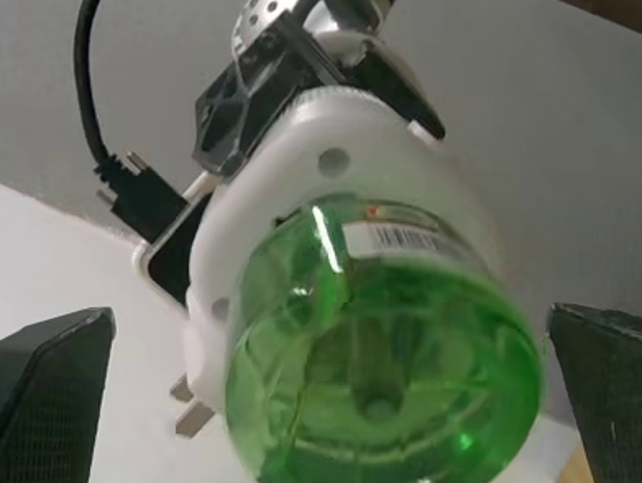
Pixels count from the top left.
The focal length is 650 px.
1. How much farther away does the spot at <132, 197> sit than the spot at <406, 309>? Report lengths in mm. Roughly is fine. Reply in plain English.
It's 108 mm farther away.
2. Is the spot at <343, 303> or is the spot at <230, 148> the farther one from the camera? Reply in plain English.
The farther one is the spot at <230, 148>.
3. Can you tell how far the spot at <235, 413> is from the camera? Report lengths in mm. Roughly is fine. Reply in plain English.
About 105 mm.
